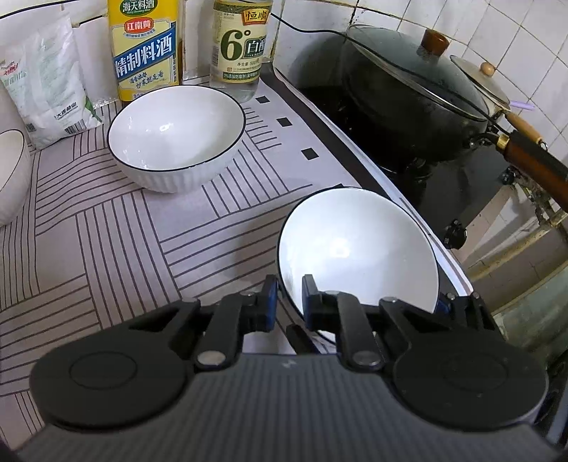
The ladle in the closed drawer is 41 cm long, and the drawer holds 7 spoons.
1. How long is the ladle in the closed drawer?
The ladle in the closed drawer is 41 cm long.
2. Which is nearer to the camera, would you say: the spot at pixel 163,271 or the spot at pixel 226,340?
The spot at pixel 226,340.
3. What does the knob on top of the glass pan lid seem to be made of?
The knob seems to be made of wood.
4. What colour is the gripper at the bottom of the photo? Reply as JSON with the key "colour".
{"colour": "black"}
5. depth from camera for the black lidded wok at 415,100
0.262m.
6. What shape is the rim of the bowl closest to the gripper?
Round
